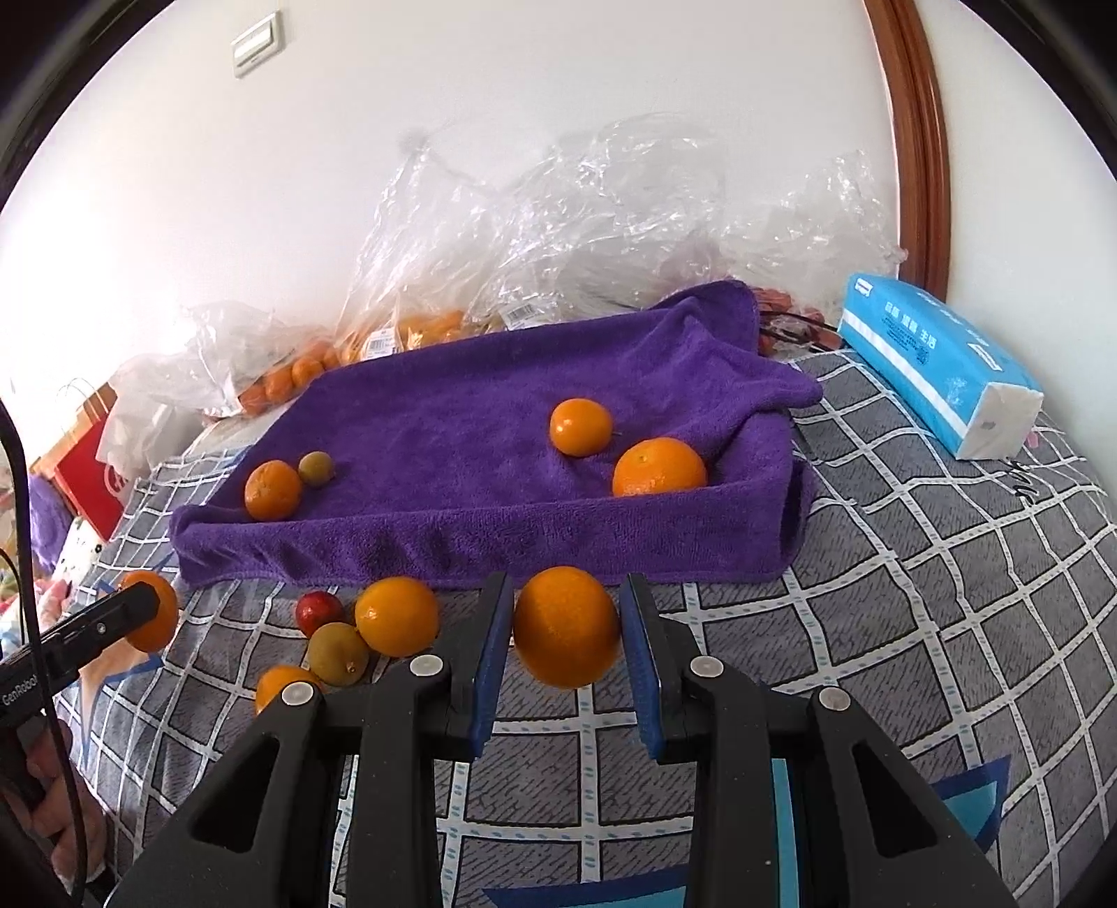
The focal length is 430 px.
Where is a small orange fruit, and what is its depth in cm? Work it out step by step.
Position in the image: (657, 464)
Edge pixels: (614, 470), (702, 460)
Apparent span = √((702 − 614)² + (470 − 460)²) = 89 px
Real span ≈ 3.7 cm
Depth = focal length × real span ÷ apparent span = 430 × 3.7 ÷ 89 = 17.9 cm
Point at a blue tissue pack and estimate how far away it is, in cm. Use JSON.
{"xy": [882, 316], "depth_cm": 22.1}
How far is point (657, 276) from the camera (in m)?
0.321
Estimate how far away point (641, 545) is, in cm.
15.9
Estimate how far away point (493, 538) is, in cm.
16.4
